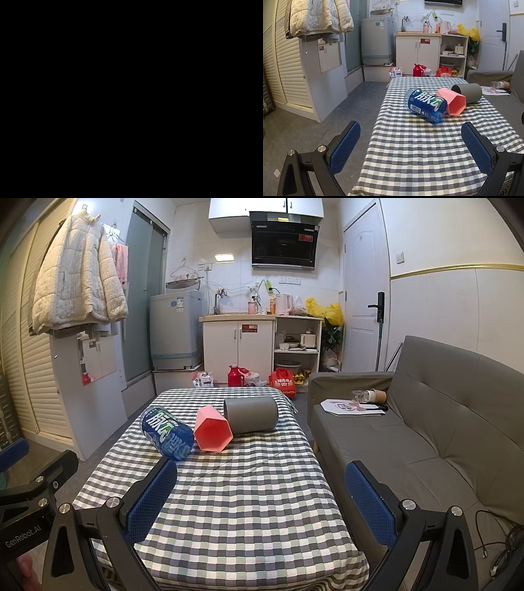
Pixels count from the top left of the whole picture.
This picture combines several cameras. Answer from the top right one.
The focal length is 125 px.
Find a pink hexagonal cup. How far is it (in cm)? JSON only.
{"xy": [453, 103], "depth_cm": 33.3}
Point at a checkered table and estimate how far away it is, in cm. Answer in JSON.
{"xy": [421, 151], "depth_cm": 23.5}
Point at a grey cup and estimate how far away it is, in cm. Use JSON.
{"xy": [468, 92], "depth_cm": 37.6}
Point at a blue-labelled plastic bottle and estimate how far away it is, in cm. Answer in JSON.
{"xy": [426, 105], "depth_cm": 30.6}
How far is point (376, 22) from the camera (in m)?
1.689
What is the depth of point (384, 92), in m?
1.687
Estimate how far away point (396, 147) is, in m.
0.243
